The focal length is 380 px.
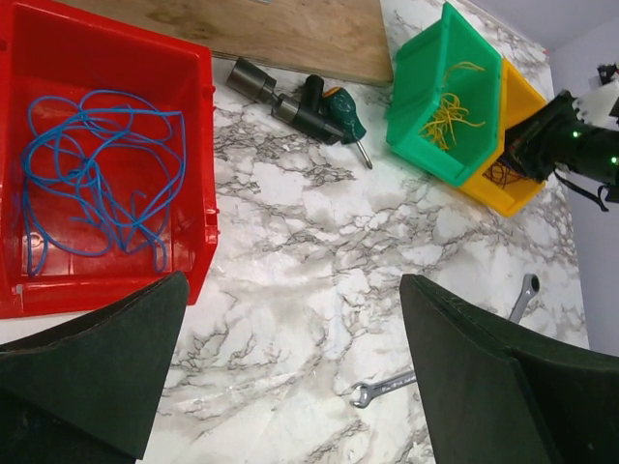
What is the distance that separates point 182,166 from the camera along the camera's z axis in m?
0.26

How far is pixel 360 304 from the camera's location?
16.09 inches

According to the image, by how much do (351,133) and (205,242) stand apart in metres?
0.23

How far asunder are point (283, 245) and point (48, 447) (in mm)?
299

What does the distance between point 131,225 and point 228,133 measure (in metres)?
0.12

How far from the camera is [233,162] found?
348mm

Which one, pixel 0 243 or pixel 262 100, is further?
pixel 262 100

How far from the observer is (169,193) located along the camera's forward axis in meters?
0.30

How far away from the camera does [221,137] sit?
1.127ft

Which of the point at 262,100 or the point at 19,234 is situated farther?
the point at 262,100

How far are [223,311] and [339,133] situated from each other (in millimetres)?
211

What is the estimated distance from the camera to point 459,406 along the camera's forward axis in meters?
0.09

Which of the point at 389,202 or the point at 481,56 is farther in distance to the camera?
the point at 481,56

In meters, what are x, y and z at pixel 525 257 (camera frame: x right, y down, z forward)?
(0.350, 0.034, 0.617)

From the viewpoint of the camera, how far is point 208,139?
0.836 ft

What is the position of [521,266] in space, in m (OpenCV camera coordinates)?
(0.338, 0.048, 0.605)

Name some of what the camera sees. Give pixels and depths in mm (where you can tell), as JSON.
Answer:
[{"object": "red bin", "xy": [207, 145], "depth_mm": 254}, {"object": "blue cable", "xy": [97, 174]}]

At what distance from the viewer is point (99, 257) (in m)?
0.27
